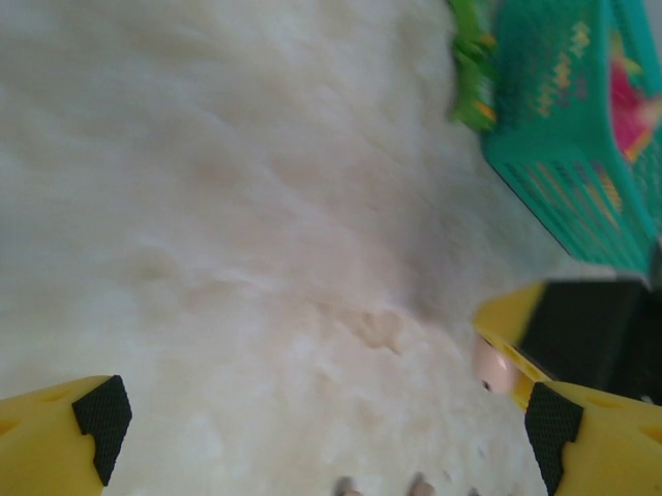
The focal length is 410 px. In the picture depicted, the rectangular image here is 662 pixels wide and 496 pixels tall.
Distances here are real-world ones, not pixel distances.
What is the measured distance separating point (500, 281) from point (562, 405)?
32.2 centimetres

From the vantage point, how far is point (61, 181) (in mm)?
143

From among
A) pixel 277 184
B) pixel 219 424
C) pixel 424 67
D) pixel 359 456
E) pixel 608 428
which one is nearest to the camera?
pixel 608 428

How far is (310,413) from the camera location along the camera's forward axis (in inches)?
8.30

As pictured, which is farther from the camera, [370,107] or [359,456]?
[370,107]

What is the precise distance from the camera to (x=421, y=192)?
0.299 metres

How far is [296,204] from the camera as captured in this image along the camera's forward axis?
8.51 inches

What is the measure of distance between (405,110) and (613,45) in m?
0.248

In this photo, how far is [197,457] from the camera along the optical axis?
167mm

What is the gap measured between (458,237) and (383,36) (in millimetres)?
162

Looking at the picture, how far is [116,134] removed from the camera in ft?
0.514

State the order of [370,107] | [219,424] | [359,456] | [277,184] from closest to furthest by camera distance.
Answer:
[219,424] < [277,184] < [359,456] < [370,107]

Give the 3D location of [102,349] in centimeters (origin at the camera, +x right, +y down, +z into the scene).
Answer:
(-8.1, 3.6, 14.7)

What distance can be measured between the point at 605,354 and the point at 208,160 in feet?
0.595

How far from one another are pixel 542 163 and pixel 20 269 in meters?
0.360

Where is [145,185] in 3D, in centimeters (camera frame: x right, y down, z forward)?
(-7.2, -2.6, 16.2)

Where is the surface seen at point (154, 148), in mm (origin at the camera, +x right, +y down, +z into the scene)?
(-70, -42, 166)

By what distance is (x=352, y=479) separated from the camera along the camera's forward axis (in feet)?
0.745

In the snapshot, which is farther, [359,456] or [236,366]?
[359,456]

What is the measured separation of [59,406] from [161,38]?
15.6 cm

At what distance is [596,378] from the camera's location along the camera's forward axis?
0.494 feet

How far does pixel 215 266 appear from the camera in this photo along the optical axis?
181mm

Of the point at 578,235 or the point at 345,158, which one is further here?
the point at 578,235
